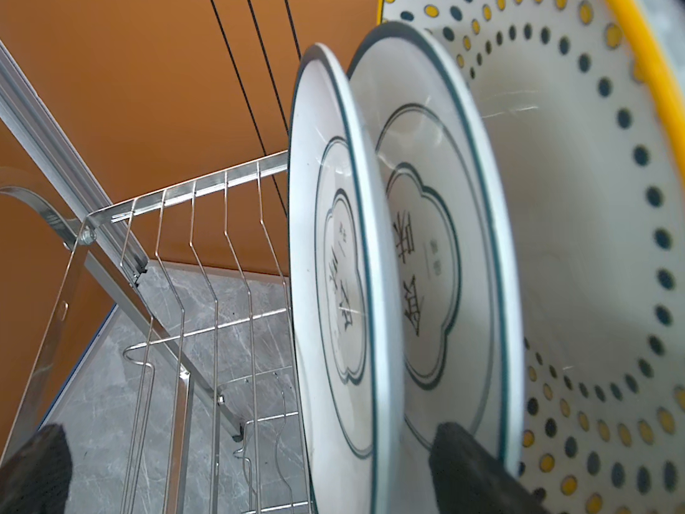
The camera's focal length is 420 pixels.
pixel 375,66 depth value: 0.152m.
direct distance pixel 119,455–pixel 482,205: 0.573m.
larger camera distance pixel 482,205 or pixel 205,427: Pixel 205,427.
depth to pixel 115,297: 0.303m.
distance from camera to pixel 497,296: 0.102m.
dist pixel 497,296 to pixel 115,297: 0.290m.
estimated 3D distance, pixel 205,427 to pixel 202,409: 0.024m.
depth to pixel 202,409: 0.536m.
